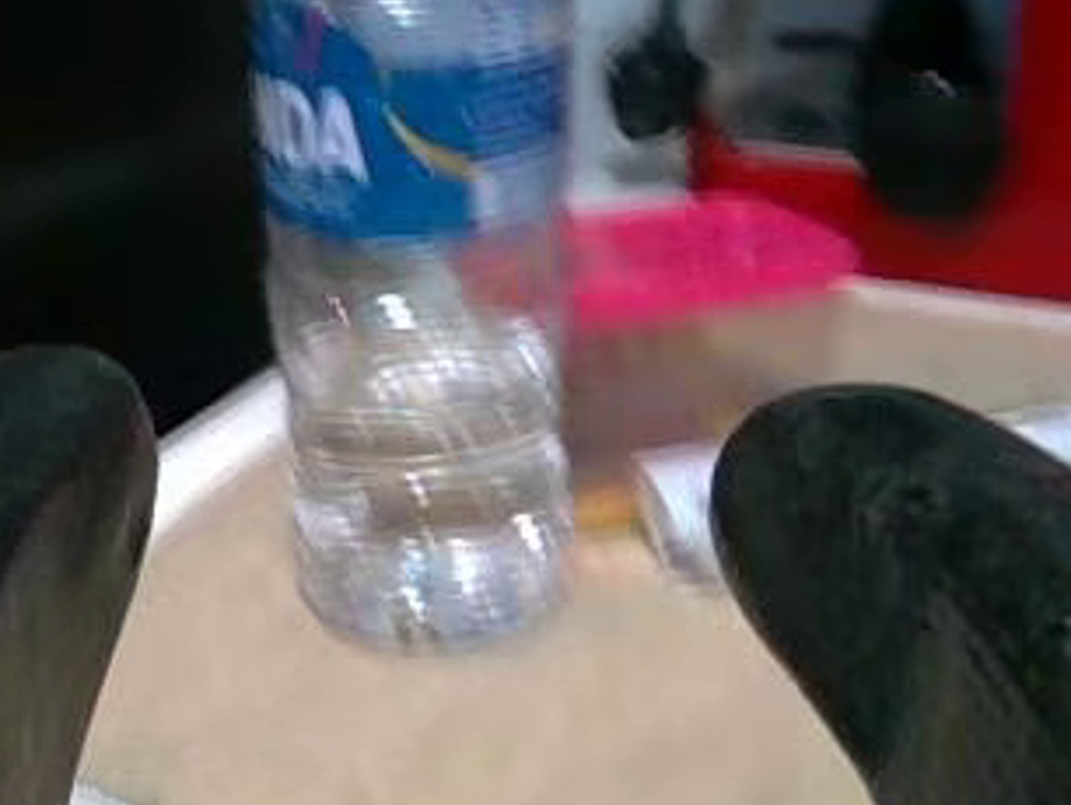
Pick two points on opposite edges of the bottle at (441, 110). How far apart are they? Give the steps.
Real size ~ 5.5 cm
Edge pixels: (257, 110), (561, 110)
Size in pixels = 561 - 257 = 304 px
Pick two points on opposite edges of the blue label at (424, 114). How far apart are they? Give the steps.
Real size ~ 5.5 cm
Edge pixels: (258, 119), (563, 111)
Size in pixels = sqrt((563 - 258)**2 + (119 - 111)**2) = 305 px
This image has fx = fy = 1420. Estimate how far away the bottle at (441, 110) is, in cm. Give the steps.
Distance from the camera = focal length * real size / size in pixels = 1420 * 5.5 / 304 = 25.7 cm
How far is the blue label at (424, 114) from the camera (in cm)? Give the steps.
Distance from the camera = focal length * real size / size in pixels = 1420 * 5.5 / 305 = 25.6 cm
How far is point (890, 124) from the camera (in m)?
0.492
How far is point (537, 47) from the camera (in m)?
0.247
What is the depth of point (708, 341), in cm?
32.4
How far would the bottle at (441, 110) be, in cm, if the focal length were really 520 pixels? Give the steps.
Distance from the camera = focal length * real size / size in pixels = 520 * 5.5 / 304 = 9.4 cm
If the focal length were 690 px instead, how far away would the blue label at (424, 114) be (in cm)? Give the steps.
Distance from the camera = focal length * real size / size in pixels = 690 * 5.5 / 305 = 12.4 cm
